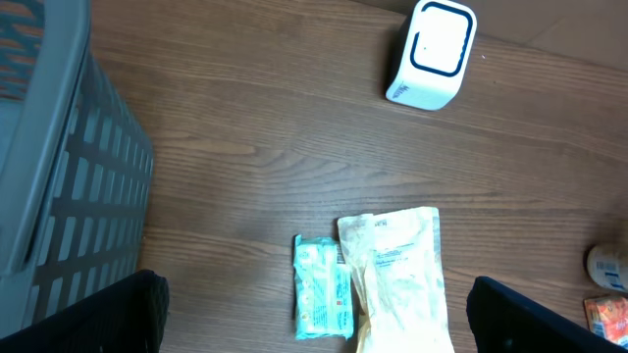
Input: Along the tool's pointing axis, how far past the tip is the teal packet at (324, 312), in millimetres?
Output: Roughly 205 mm.
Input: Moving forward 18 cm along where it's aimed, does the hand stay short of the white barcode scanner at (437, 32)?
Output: Yes.
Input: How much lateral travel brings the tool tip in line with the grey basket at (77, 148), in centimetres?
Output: Left 13.8 cm.
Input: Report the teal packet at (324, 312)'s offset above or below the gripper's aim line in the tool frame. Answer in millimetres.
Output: Down 246 mm.
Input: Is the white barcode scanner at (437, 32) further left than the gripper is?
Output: No.
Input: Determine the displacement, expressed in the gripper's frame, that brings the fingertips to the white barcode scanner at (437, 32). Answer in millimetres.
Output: Right 158 mm; up 60 mm; forward 384 mm.
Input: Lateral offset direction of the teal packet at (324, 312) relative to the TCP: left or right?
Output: Right.
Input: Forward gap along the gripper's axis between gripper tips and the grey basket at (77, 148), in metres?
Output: Roughly 0.101 m.
